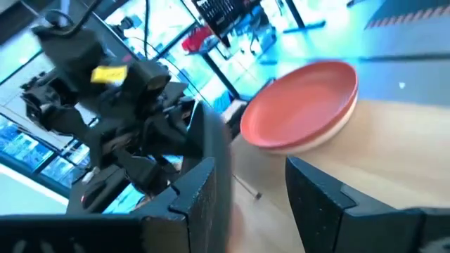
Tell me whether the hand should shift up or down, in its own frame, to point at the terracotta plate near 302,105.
It's down.
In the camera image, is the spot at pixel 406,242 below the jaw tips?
Yes.
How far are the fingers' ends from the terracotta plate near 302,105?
29.2 cm away.
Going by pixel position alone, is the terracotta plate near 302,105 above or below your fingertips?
The terracotta plate near 302,105 appears above the fingertips in the image.
